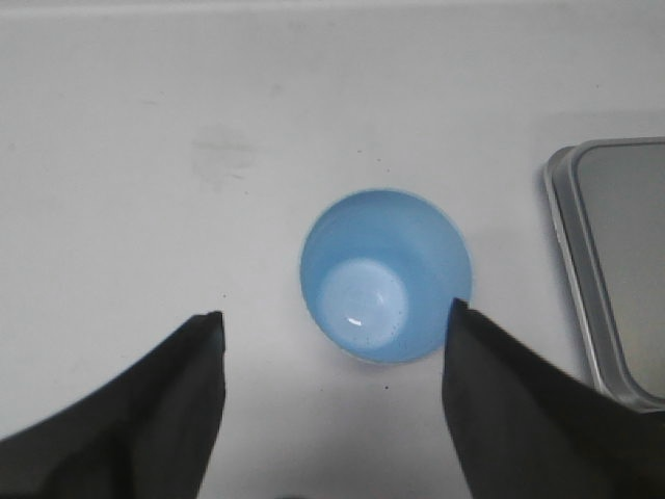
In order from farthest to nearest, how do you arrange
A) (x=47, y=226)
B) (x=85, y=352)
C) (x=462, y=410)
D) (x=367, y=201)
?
(x=47, y=226), (x=85, y=352), (x=367, y=201), (x=462, y=410)

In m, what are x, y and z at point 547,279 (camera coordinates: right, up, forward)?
(0.124, -0.029, 0.298)

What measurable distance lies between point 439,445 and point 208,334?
20.3cm

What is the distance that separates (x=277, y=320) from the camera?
28.1 centimetres

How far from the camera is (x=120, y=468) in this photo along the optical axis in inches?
2.55

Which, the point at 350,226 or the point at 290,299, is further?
the point at 290,299

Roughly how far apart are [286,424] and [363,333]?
0.062 meters

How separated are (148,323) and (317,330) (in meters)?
0.091

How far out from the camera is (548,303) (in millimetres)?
294

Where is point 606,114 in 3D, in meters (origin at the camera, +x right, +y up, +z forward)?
(0.177, 0.074, 0.335)

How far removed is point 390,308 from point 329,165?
9.3 cm

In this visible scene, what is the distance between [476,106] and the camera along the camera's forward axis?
333mm

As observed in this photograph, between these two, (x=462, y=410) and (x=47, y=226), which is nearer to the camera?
(x=462, y=410)

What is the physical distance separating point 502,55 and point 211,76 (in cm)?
19.3

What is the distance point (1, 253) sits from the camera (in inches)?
11.15

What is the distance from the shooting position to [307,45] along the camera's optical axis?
0.340 m

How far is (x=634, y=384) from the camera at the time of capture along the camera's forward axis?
0.250 meters

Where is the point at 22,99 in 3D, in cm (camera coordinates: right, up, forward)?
(-18.8, 7.8, 31.4)

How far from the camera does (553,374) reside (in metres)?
0.083

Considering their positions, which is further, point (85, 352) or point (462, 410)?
point (85, 352)

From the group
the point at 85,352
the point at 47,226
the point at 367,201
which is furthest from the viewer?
the point at 47,226

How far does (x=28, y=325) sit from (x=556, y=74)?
0.352 m

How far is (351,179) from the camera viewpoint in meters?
0.311
